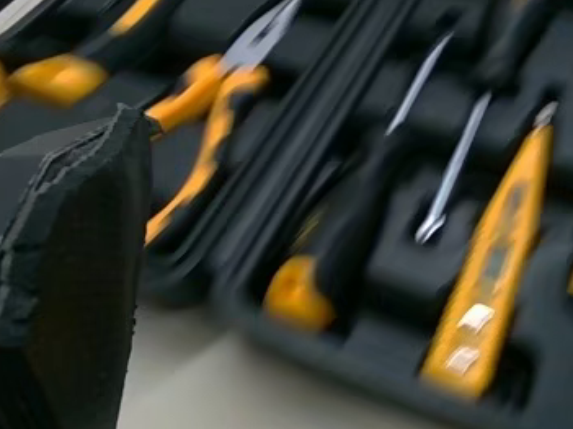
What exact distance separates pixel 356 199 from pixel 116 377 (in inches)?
5.77

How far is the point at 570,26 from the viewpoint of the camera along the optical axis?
0.27 metres

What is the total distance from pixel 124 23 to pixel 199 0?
0.04 meters

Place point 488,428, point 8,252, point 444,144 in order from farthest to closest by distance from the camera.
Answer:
point 444,144 > point 488,428 > point 8,252

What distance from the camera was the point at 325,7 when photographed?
11.31 inches

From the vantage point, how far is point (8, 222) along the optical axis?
6.3cm

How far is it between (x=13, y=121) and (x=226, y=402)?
0.15 m

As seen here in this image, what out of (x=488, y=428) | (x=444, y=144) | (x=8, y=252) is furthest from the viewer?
(x=444, y=144)

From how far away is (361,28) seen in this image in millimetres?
270

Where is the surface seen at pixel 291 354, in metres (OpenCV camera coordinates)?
(0.002, 0.041, 0.191)

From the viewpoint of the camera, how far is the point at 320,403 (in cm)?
20.3

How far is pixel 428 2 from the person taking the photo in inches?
11.04

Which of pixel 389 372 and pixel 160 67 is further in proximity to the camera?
pixel 160 67

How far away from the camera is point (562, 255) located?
20.3 cm

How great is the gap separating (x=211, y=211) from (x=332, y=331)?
5.8 cm

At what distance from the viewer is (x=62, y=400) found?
6.5cm

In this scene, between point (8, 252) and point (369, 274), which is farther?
point (369, 274)

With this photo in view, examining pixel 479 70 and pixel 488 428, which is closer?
pixel 488 428

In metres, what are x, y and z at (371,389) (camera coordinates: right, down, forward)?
(0.025, 0.050, 0.185)

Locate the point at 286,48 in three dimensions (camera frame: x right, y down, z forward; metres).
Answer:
(0.000, -0.071, 0.271)

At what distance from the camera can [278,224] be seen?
21.6cm

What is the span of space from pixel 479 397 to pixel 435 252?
0.163 ft

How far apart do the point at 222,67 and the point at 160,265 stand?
0.09 m
